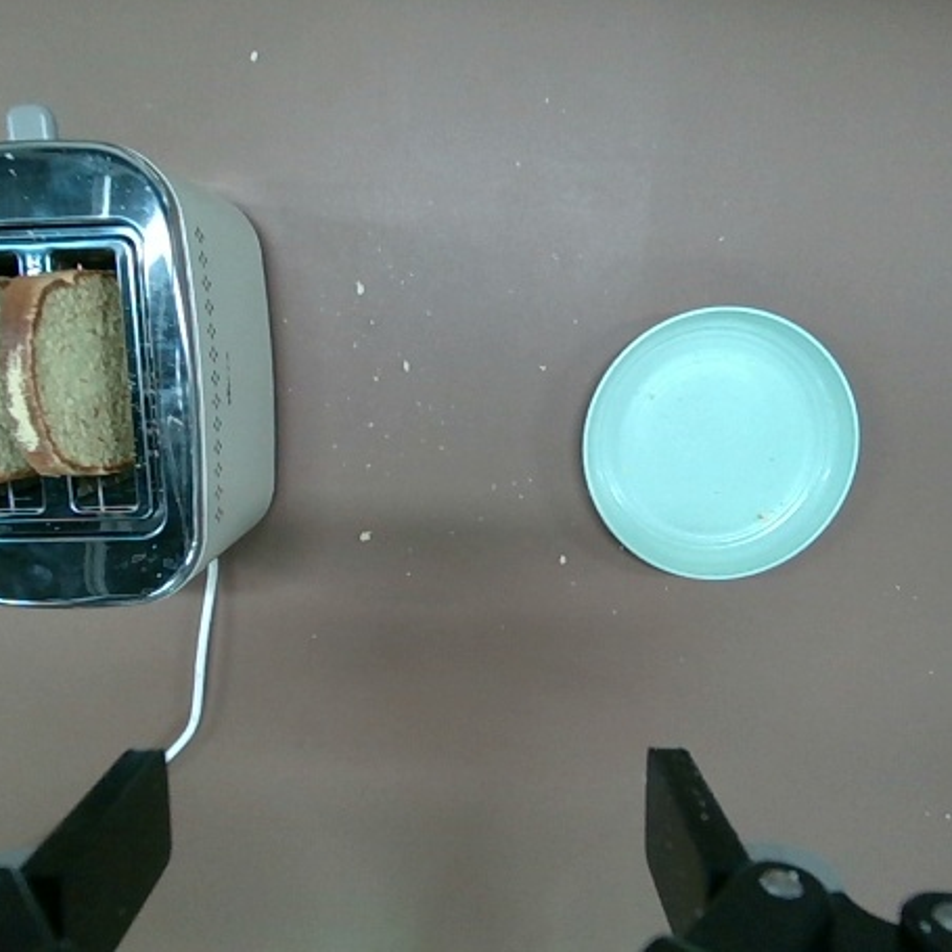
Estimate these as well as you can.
Suppose a half-photo thumbnail must exclude the toaster. Which half, right or left, should it show?
(1) right
(2) left

(1) right

Would nudging the camera rightward bring the toaster closer to the middle of the view?
(1) no
(2) yes

(1) no

